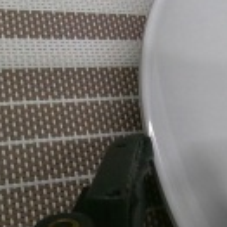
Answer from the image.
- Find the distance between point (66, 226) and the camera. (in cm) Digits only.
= 7.0
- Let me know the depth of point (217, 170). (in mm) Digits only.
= 104
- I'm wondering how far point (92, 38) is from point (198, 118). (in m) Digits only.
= 0.049
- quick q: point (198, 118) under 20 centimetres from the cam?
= yes
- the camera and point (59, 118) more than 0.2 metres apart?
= no
